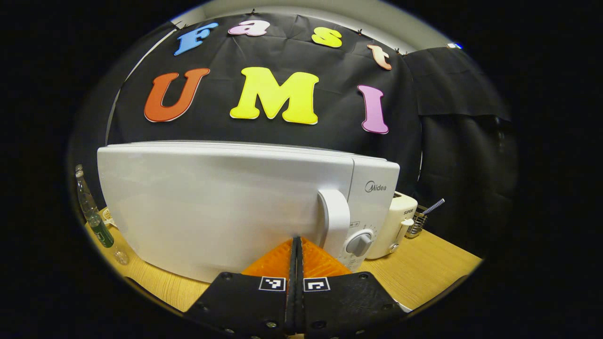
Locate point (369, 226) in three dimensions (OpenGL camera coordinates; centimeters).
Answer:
(8.2, -7.3, -15.1)

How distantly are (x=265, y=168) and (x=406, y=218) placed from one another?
0.884ft

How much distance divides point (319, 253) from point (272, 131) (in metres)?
0.483

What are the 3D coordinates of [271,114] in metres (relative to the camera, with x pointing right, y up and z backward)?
(-0.100, 0.235, -0.500)

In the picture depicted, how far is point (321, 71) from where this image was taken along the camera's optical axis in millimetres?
524

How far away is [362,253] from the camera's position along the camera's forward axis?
0.137m

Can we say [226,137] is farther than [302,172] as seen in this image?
Yes

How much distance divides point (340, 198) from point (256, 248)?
3.87 inches

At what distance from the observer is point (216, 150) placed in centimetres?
10.4

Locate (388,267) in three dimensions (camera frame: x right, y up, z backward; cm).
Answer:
(17.9, -21.9, -20.3)

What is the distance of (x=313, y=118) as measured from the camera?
542mm

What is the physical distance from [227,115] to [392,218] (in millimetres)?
573

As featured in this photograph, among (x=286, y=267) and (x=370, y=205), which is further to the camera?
(x=370, y=205)

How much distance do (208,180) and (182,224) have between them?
6.6 cm

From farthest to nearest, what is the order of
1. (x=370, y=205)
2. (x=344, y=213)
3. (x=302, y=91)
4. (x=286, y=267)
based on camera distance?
(x=302, y=91), (x=370, y=205), (x=344, y=213), (x=286, y=267)

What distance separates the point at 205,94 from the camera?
40.5 centimetres

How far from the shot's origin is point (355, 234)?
0.485 ft

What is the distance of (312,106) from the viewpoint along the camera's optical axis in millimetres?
536

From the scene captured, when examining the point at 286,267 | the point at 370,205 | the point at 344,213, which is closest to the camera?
the point at 286,267

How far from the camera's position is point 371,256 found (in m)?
0.233

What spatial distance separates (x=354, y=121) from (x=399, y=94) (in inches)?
15.95

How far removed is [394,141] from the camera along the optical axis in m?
0.624

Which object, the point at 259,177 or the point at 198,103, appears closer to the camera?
the point at 259,177
